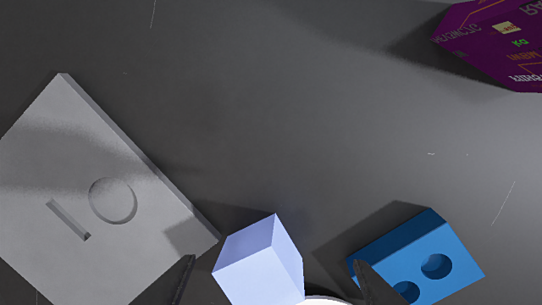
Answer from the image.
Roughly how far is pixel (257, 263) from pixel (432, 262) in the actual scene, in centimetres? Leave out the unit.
12
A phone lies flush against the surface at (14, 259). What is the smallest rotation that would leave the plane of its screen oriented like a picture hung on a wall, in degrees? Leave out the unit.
90
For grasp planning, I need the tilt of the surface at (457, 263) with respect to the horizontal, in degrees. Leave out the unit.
0
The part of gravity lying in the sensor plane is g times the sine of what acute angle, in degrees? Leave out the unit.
14
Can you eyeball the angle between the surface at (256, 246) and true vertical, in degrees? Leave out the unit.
0
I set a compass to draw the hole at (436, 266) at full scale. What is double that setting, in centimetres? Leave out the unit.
2
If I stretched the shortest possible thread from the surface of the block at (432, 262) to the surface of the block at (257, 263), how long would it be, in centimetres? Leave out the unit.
3
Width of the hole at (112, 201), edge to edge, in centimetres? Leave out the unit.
4
